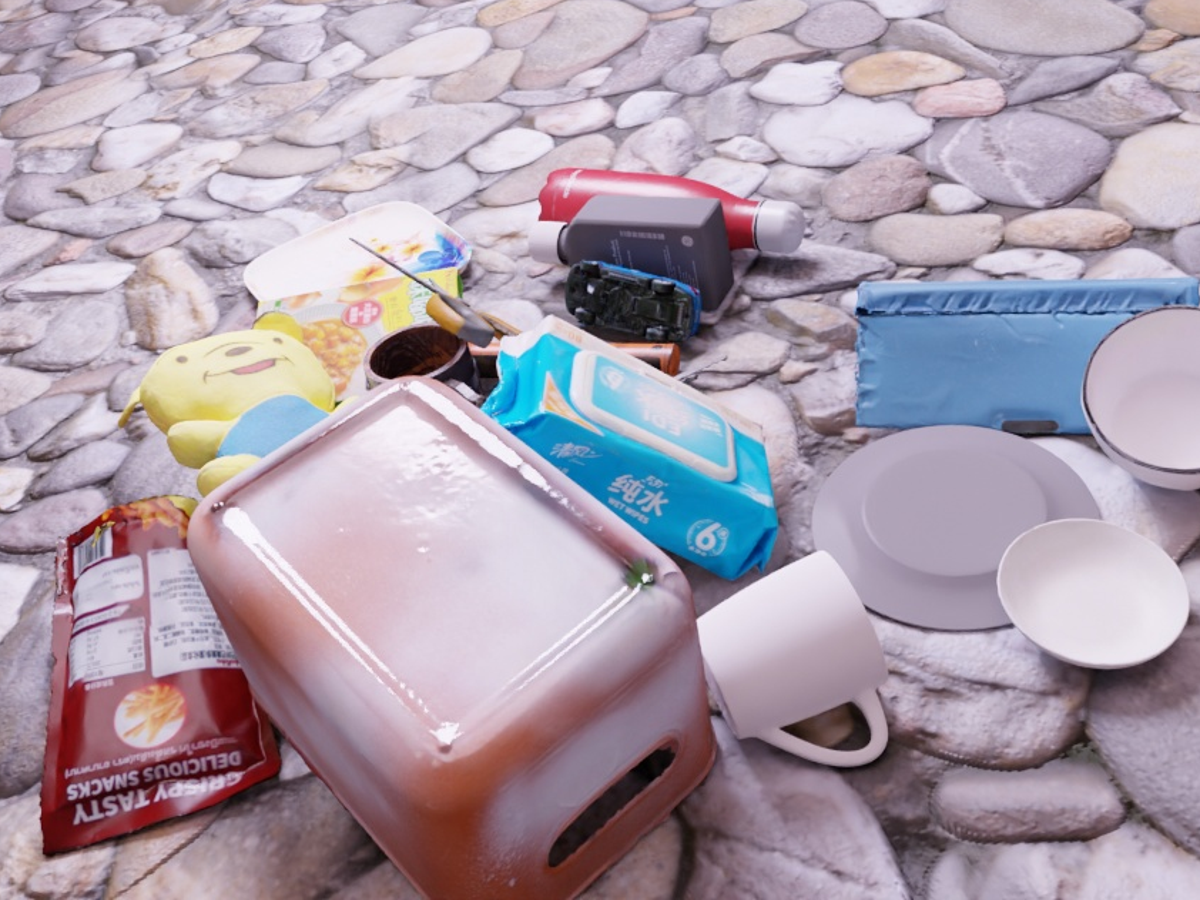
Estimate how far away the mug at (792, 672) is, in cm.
72.0
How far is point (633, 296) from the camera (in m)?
1.042
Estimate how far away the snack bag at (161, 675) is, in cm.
80.3
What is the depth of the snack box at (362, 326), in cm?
102.8
